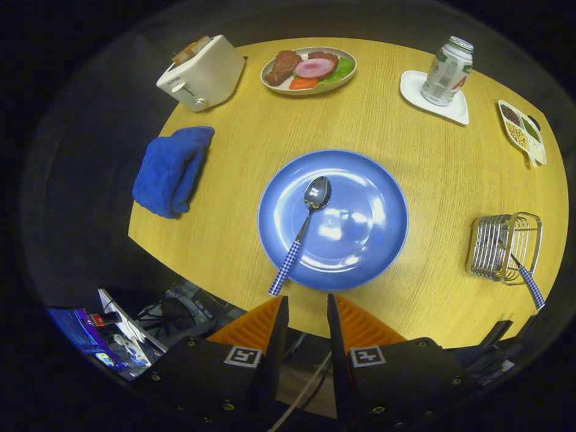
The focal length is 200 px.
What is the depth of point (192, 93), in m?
0.271
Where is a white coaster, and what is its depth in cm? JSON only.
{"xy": [413, 89], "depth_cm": 27.1}
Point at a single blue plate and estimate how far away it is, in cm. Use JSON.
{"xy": [372, 218], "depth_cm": 26.8}
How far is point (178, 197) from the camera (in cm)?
30.2
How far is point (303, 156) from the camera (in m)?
0.269
